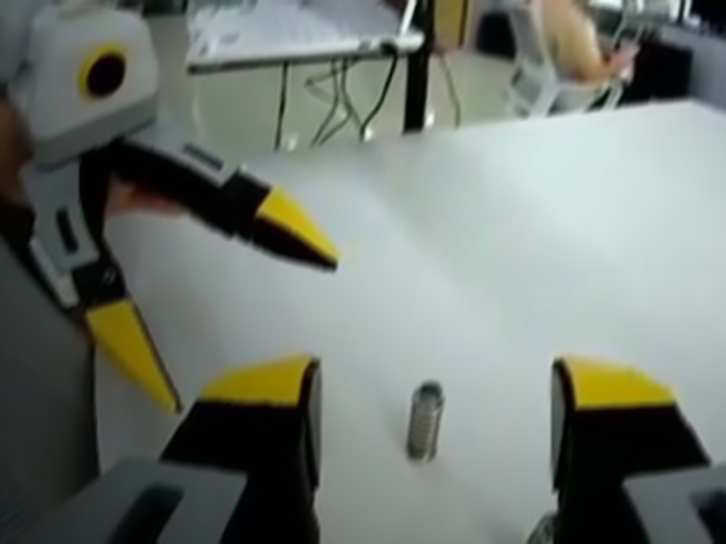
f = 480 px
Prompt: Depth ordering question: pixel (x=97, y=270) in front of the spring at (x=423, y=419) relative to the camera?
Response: yes

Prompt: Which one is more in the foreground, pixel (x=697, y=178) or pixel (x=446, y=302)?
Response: pixel (x=446, y=302)

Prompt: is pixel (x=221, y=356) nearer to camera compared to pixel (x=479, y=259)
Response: yes

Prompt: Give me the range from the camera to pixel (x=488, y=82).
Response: around 381.1 centimeters

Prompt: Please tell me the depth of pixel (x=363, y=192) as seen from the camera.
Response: around 51.6 centimeters

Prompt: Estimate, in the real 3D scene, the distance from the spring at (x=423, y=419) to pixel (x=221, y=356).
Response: around 14.9 centimeters

